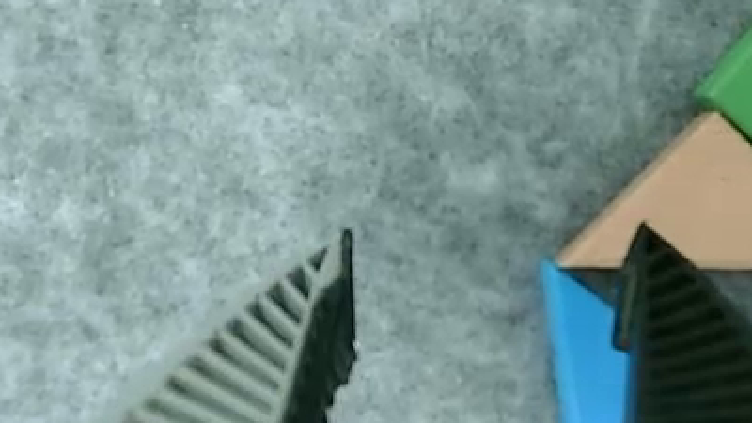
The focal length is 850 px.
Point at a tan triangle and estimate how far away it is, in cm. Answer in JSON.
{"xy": [717, 217], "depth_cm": 13.0}
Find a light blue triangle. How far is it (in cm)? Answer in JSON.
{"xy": [585, 414], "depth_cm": 13.4}
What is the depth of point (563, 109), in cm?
13.8
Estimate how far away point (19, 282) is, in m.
0.14
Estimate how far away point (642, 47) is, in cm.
13.7
